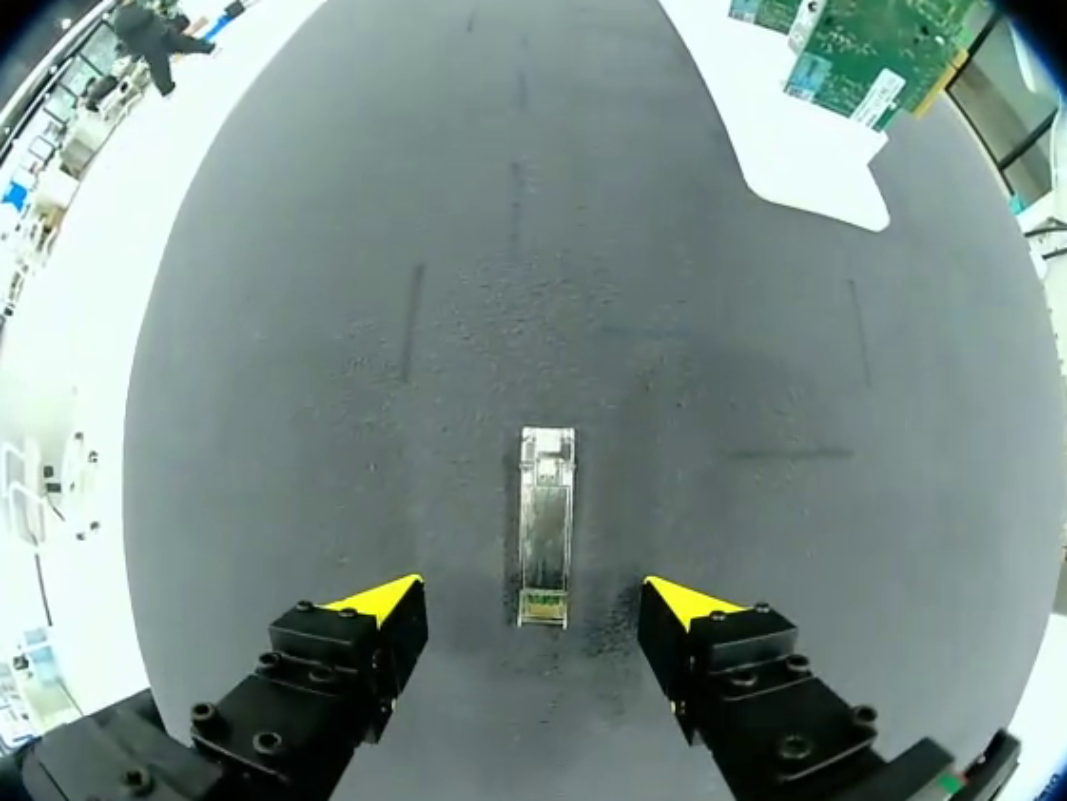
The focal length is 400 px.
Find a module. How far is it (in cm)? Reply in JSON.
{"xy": [543, 524], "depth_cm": 11.0}
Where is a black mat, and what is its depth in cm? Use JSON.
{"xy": [653, 314], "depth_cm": 11.8}
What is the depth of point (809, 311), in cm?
11.5
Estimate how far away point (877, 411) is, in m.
0.110
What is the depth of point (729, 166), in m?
0.123
